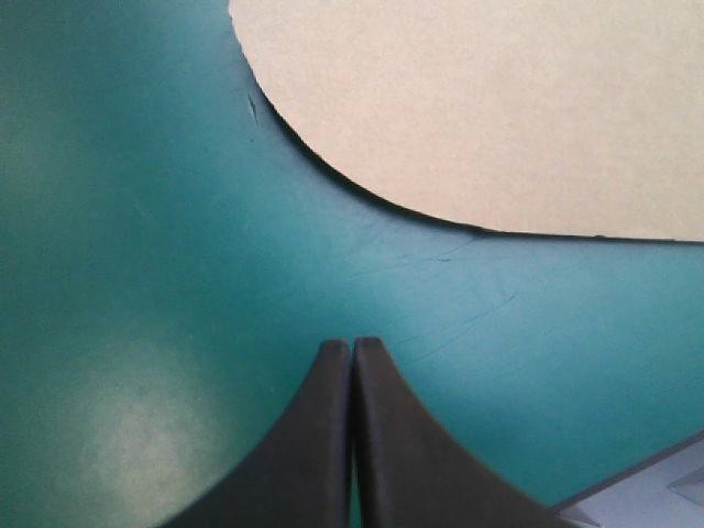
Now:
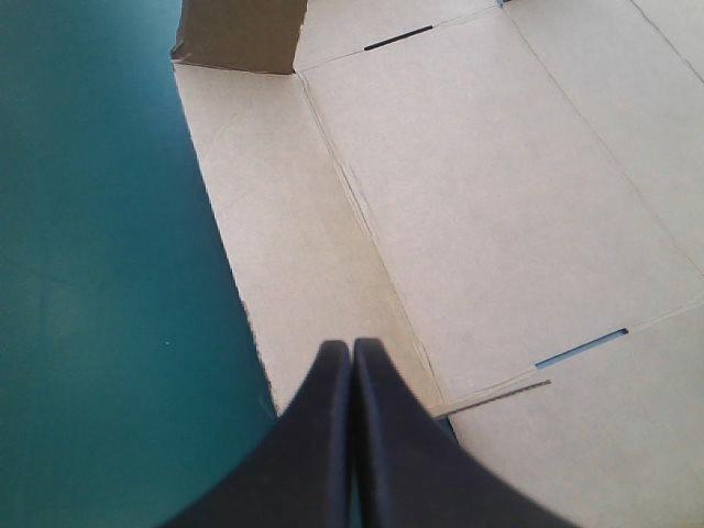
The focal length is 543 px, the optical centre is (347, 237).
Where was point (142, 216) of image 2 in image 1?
out of view
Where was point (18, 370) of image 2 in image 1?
out of view
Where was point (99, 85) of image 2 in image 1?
out of view
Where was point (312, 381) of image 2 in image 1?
on the gripper
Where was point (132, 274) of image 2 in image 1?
out of view
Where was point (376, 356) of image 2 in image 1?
on the gripper
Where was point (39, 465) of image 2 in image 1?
out of view
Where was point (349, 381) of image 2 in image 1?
on the gripper
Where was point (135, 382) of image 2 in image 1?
out of view
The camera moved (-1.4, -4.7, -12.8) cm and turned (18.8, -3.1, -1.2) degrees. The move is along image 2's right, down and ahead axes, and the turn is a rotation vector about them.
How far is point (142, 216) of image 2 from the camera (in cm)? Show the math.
Match in image 1: out of view, so can't triangulate
Estimated depth: about 37.6 cm
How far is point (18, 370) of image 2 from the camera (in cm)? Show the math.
Match in image 1: out of view, so can't triangulate
Estimated depth: about 33.3 cm
